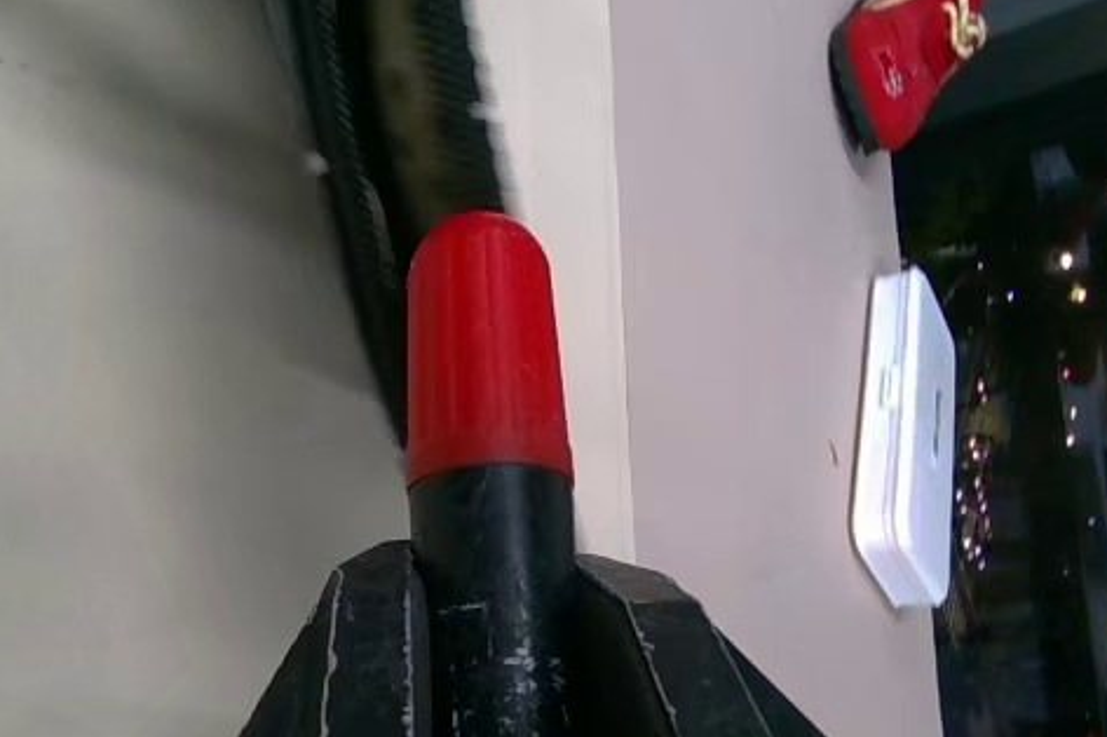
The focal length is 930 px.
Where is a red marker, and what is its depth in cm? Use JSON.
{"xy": [491, 348], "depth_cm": 9.5}
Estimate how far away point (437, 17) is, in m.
0.133
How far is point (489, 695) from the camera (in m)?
0.078
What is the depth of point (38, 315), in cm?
15.8
